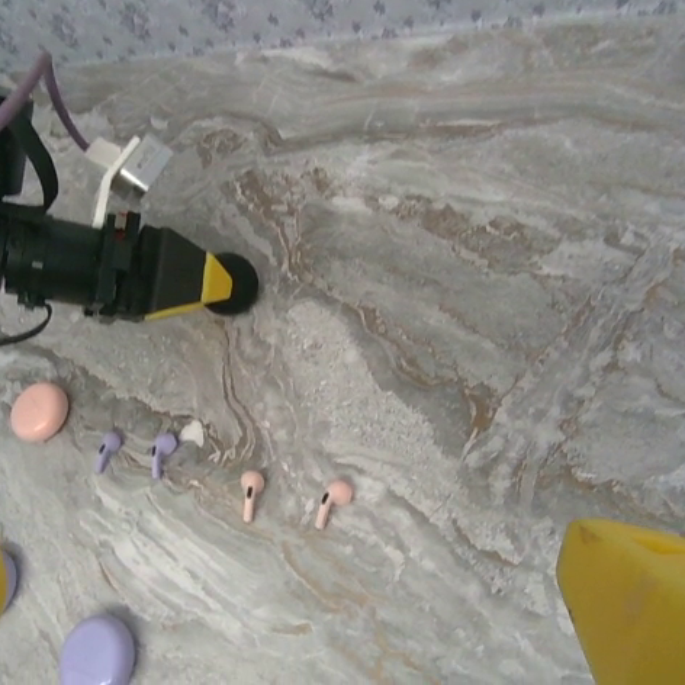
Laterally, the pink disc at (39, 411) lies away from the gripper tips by 187 mm to the left.
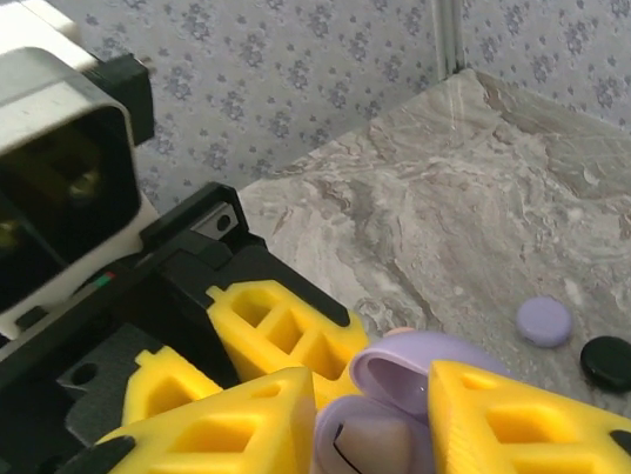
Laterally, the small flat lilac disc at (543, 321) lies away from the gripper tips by 165 mm to the right.
